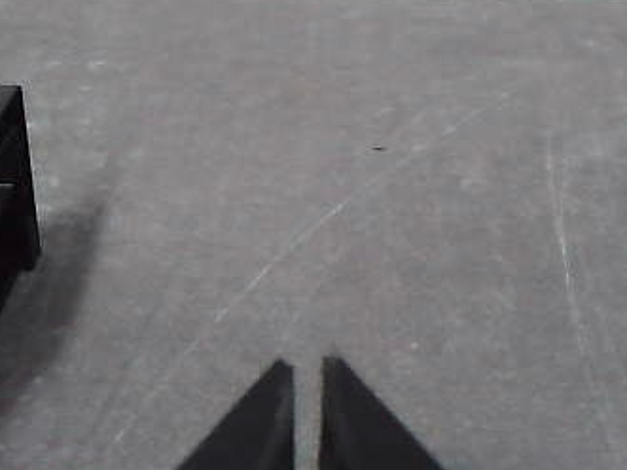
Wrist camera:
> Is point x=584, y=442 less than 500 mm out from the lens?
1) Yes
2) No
1)
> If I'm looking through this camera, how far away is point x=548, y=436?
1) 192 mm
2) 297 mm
2)
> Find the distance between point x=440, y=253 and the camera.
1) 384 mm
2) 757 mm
1)
